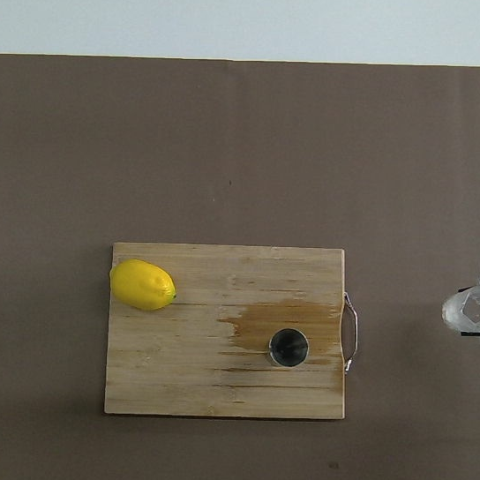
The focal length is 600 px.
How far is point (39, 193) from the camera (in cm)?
89.6
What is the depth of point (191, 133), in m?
0.92
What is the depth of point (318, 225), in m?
0.90
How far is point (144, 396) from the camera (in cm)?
84.4
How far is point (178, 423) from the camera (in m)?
0.85
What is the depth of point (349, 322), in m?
0.87
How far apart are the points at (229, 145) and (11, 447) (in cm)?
54.0
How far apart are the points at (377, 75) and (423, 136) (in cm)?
11.9
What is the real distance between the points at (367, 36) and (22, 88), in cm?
53.9
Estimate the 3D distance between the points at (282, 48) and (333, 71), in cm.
8.6
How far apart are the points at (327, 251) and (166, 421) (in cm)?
33.5
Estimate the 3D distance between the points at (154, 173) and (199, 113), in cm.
11.8
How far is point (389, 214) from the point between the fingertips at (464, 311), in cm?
18.9
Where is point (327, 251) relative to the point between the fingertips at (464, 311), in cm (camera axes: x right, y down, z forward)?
-16.6, -8.5, 8.5
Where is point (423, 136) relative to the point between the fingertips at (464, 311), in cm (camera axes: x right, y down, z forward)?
-1.1, -26.4, 13.0
